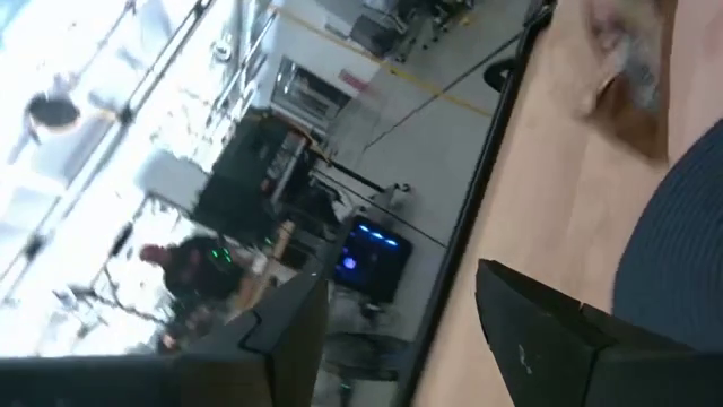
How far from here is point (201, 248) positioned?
3044mm

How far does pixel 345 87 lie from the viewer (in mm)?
4672

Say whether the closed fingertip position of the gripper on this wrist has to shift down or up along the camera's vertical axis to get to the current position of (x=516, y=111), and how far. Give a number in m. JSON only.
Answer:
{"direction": "up", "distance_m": 0.169}

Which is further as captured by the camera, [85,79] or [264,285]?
[85,79]

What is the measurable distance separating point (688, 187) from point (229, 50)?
4.31 meters

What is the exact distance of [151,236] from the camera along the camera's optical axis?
323.9 cm

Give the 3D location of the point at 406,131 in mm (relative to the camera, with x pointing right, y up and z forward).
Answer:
(472, 856, 4160)

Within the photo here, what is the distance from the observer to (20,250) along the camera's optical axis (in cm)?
299.9

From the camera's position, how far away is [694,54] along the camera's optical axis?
0.34m

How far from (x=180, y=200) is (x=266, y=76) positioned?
6.286ft

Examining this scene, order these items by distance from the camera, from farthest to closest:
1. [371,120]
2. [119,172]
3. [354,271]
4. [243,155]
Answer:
[371,120] > [119,172] > [243,155] > [354,271]

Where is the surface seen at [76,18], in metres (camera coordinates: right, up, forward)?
(-2.403, 1.570, 3.019)

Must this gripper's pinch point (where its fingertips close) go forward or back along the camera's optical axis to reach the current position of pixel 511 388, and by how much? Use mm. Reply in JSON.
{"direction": "back", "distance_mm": 24}

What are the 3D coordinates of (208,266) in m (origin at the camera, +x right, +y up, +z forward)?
(-1.300, -0.492, 3.038)

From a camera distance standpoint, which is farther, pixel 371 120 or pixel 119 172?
pixel 371 120

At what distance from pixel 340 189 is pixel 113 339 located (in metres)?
2.35

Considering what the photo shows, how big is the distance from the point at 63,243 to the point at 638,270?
3968 millimetres

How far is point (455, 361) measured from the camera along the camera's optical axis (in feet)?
1.39

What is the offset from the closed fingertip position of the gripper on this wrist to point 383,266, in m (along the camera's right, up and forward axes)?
(0.125, -0.401, 2.500)

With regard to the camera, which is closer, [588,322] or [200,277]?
[588,322]

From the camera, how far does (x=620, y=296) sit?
0.29 m

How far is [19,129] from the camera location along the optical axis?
2.96 meters

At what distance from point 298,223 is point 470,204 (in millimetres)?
2446

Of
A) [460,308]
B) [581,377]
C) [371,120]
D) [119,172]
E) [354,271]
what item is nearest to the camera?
[581,377]

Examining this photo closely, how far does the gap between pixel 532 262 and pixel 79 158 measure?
12.680ft

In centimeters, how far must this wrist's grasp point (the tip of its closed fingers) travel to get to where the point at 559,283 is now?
30.3

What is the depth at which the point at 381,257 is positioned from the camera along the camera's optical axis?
261.9 cm
